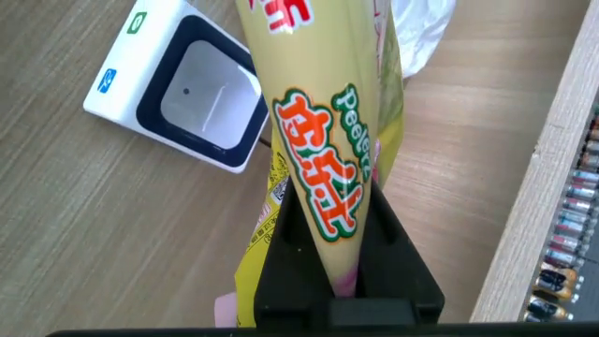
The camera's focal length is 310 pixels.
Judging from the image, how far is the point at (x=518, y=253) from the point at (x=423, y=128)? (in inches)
12 inches

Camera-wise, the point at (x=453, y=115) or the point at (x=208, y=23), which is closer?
the point at (x=208, y=23)

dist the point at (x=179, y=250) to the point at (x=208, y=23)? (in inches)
9 inches

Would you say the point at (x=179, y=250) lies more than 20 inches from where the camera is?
no

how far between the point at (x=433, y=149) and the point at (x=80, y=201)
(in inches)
18 inches

